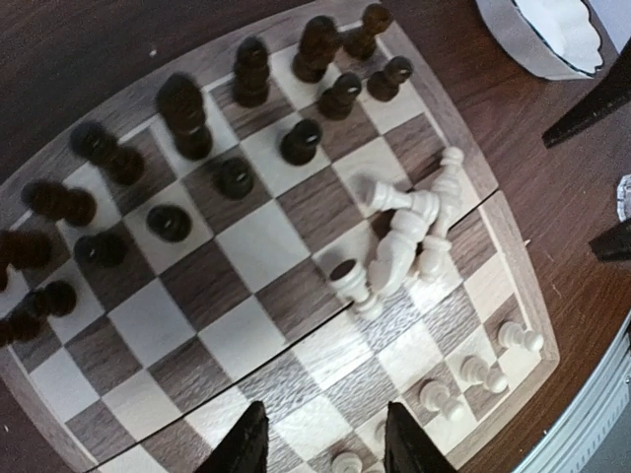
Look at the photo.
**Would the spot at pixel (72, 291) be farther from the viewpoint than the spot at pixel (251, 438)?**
yes

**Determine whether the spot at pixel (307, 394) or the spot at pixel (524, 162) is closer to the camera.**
spot at pixel (307, 394)

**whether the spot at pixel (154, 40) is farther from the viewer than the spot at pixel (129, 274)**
yes

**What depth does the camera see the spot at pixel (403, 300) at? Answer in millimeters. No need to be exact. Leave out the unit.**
157

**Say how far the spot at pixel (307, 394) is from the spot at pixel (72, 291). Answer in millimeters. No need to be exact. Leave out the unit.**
118

